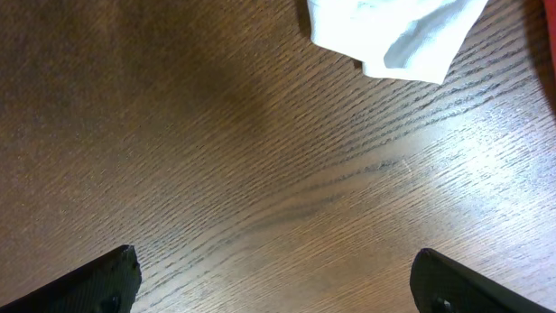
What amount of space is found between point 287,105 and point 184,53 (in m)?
0.054

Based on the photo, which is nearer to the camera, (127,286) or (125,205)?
(127,286)

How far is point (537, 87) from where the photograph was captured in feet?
0.463

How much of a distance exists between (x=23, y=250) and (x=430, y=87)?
25.8 centimetres

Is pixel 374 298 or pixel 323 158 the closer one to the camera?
pixel 323 158

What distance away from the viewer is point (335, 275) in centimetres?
19.5

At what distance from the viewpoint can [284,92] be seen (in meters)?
0.142

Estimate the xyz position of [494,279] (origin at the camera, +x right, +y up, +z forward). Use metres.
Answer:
(0.145, -0.083, 0.197)

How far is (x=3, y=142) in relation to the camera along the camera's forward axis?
152 mm

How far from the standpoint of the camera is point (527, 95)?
0.469ft

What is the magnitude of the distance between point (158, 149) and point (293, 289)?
129 millimetres

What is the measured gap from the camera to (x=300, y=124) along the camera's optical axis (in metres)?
0.149

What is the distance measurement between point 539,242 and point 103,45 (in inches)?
10.61

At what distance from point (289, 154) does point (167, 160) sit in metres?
0.066

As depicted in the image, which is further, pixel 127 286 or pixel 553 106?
pixel 553 106

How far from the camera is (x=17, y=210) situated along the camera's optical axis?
0.561ft

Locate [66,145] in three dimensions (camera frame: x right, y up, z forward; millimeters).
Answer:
(-112, 6, 153)

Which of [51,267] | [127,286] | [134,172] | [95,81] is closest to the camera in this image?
[127,286]

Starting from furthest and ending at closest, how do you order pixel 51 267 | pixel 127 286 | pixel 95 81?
pixel 51 267 → pixel 95 81 → pixel 127 286

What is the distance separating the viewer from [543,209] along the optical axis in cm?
17.2

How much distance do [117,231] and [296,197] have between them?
112 millimetres

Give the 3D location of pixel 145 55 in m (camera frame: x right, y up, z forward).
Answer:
(-0.061, 0.047, 0.134)

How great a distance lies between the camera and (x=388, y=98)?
143 mm
